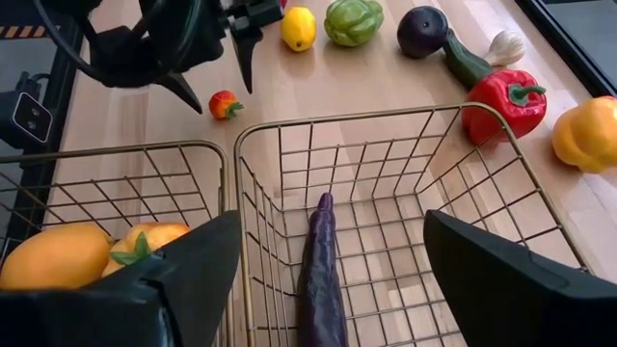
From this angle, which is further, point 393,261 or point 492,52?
point 492,52

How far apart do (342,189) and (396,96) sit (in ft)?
0.539

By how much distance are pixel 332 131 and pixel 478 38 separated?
0.316 meters

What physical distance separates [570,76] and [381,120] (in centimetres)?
32.1

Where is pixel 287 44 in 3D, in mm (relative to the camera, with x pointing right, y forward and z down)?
(-30, 461, -192)

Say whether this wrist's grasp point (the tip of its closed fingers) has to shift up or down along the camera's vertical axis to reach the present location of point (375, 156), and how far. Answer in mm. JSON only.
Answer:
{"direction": "up", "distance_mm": 39}

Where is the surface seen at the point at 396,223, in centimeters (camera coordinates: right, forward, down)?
(9.7, 33.9, 5.4)

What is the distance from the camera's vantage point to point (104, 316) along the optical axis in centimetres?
4.3

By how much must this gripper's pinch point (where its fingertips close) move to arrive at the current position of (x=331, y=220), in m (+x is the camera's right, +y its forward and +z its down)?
(0.012, 0.192, 0.027)

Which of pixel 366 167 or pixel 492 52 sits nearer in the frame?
pixel 366 167

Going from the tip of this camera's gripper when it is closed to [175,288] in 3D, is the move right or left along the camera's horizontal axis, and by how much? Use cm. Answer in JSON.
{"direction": "left", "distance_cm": 3.7}

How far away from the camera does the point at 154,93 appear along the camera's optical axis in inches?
15.84

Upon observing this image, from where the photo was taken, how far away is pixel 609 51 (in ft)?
1.570

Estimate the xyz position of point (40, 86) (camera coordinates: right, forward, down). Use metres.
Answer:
(-0.340, 0.391, -0.111)

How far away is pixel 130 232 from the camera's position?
0.792ft

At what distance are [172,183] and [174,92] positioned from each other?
3.93 inches

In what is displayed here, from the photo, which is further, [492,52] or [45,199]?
[492,52]

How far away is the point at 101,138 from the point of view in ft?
1.199

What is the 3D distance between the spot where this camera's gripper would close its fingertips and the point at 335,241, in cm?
19.5

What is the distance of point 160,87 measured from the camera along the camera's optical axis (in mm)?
408

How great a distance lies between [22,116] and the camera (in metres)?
0.313

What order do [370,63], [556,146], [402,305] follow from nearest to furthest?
[402,305] → [556,146] → [370,63]

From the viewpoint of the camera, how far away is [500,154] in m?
0.389

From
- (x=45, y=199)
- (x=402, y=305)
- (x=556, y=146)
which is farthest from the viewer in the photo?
(x=556, y=146)

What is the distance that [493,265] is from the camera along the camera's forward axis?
7.5cm

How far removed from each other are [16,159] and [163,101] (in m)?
0.201

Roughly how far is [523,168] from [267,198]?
0.316 metres
